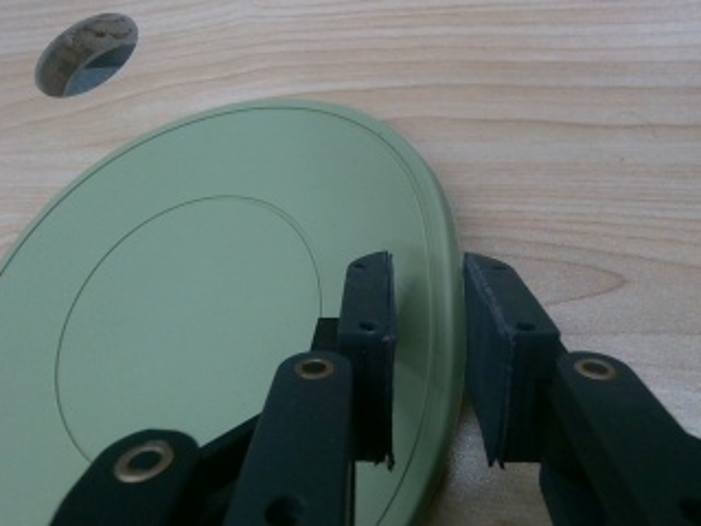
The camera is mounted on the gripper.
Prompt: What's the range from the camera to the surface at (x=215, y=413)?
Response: 4.1in.

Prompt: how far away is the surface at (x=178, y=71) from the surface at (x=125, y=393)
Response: 5.1in.

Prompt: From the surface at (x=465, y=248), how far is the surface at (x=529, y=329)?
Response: 2.3in.

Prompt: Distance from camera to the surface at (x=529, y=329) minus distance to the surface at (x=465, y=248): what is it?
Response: -2.2in.

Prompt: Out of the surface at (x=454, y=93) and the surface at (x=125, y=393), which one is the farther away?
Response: The surface at (x=454, y=93).

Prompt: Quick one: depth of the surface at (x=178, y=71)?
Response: 7.8in.

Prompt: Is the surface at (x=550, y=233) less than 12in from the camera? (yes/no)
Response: Yes.

